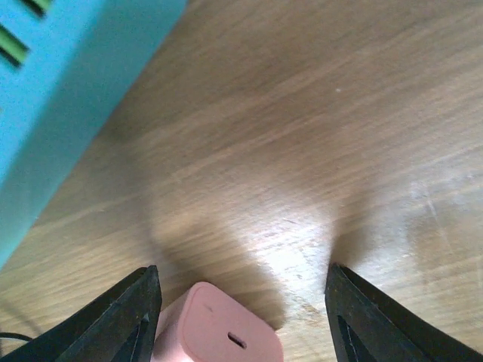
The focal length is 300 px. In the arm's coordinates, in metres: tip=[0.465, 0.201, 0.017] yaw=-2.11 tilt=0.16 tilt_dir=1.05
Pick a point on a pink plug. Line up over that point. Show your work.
Pink plug: at (205, 327)
Spot straight below the gripper: (245, 275)
Error right in the image ≈ -0.009 m
Error up in the image ≈ -0.006 m
Image right, in the arm's axes = (cos(yaw), sin(yaw)) = (cos(-2.11), sin(-2.11)) = (-0.513, -0.858)
Image up, in the arm's axes = (-sin(yaw), cos(yaw)) = (0.858, -0.513)
Move = error right × image right + error up × image up = -0.009 × (-0.513, -0.858) + (-0.006) × (0.858, -0.513) = (-0.001, 0.011) m
Target = tip + move = (0.465, 0.201) + (-0.001, 0.011) = (0.464, 0.212) m
Distance to move = √((-0.001)² + 0.011²) = 0.011 m
Lined up to begin with (within 0.02 m)? 0.011 < 0.02, so yes
